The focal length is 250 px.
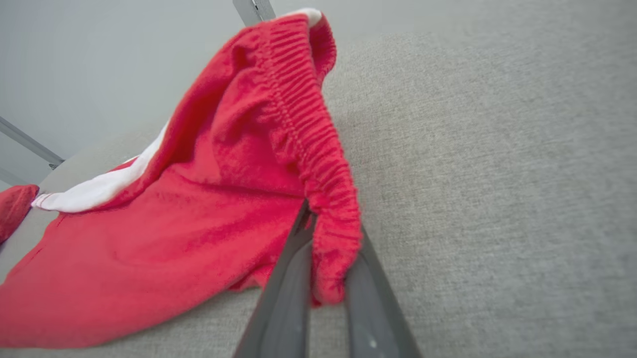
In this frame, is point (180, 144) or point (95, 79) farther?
point (95, 79)

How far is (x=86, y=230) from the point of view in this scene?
0.615ft

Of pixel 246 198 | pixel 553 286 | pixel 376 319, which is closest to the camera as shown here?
pixel 376 319

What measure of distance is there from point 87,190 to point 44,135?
1025mm

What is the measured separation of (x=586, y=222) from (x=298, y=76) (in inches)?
4.81

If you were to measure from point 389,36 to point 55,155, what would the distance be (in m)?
1.288

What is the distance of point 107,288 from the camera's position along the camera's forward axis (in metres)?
0.139

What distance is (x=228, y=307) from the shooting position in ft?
0.391

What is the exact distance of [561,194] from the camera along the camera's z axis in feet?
0.321

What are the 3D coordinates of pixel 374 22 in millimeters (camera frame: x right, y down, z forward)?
(121, -336, 520)

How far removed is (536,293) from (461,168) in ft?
0.192

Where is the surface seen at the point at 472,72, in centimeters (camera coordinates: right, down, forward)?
(10.2, -7.0, 16.1)

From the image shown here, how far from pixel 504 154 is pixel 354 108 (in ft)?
0.321

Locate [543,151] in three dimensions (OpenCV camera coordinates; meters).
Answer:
(0.104, -0.012, 0.111)

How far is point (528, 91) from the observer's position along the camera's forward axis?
0.135 m

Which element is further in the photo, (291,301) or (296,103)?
(296,103)

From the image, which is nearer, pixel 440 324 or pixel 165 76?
pixel 440 324

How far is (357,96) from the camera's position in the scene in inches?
7.43

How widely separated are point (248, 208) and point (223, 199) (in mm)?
19

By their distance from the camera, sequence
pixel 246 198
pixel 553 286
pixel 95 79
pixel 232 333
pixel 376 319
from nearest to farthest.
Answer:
pixel 376 319 → pixel 553 286 → pixel 232 333 → pixel 246 198 → pixel 95 79

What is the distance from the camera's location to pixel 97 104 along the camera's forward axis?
2.367 ft

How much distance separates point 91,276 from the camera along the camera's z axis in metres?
0.149

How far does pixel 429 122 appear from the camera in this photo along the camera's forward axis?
0.145m
